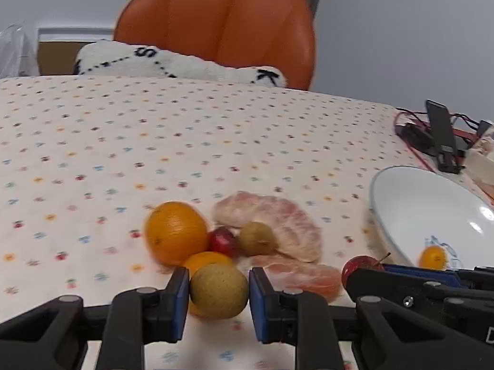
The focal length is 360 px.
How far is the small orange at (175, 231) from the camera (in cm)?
22.4
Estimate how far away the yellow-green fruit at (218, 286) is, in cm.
15.3
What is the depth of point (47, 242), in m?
0.22
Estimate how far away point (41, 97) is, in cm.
39.0
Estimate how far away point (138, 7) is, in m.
0.74
